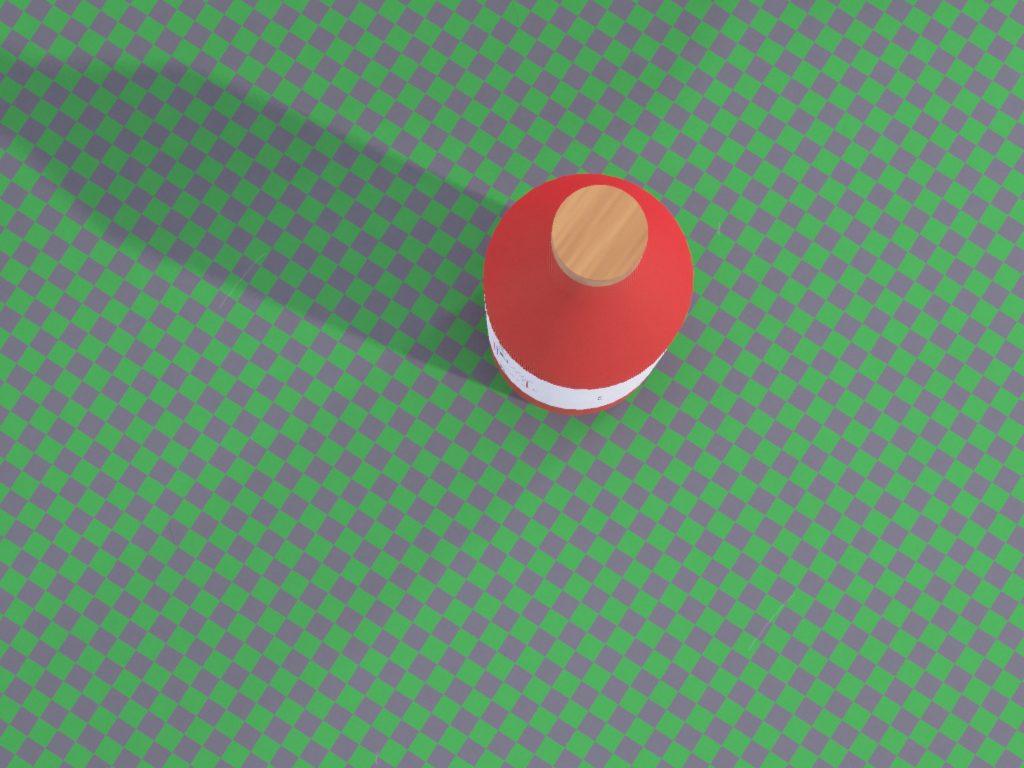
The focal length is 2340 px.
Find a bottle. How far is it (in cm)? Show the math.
Location: (584, 291)
Edge pixels: (484, 294), (691, 294)
Size in the image = 691 - 484 = 207 px
Real size ~ 7.4 cm
Distance from the camera = focal length * real size / size in the image = 2340 * 7.4 / 207 = 83.7 cm
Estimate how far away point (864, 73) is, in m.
1.037
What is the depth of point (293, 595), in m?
1.020
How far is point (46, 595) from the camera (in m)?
1.020
